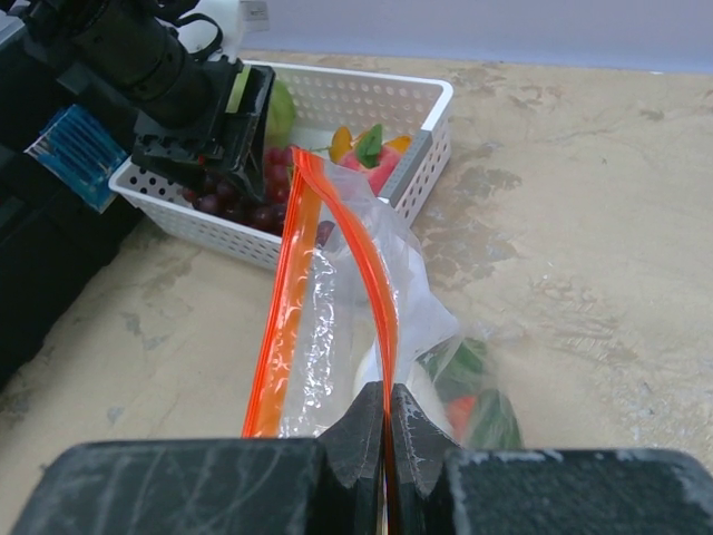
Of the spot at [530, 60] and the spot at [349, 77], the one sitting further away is the spot at [530, 60].
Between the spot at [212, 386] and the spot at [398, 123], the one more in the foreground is the spot at [212, 386].
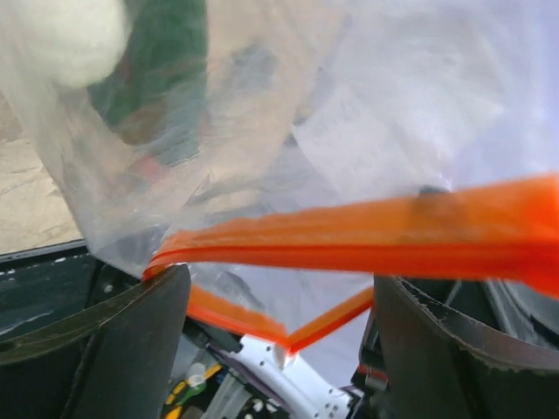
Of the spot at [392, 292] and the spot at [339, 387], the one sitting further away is the spot at [339, 387].
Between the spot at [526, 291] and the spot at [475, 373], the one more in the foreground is the spot at [475, 373].
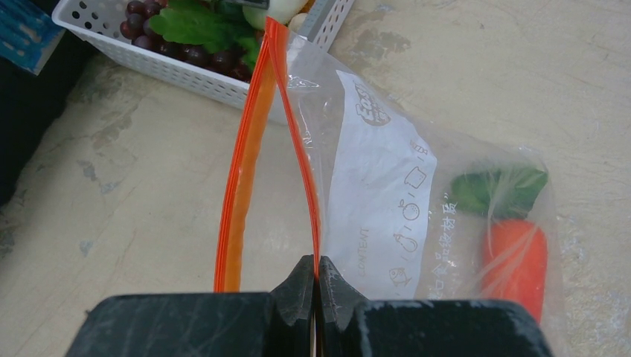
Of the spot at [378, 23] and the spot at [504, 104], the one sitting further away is the spot at [378, 23].
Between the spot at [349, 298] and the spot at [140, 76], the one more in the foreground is the spot at [349, 298].
